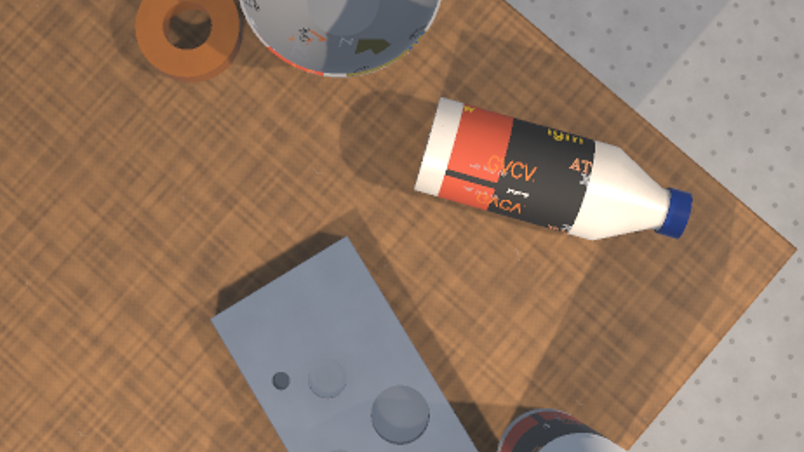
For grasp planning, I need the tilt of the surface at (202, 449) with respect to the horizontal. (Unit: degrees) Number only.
0
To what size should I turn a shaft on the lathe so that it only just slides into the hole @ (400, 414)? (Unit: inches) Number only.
1.4
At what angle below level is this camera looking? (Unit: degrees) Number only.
86
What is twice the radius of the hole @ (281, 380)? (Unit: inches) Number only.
0.4
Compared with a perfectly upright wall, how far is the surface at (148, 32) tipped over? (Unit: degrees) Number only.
90
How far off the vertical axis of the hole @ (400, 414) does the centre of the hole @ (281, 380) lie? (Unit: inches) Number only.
3.0
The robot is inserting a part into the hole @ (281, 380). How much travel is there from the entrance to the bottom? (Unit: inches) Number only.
0.7
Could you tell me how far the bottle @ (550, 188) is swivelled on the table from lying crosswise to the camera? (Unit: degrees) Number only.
16
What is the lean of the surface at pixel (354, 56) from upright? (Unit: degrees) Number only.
38
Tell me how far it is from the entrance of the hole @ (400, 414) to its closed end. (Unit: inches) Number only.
0.5
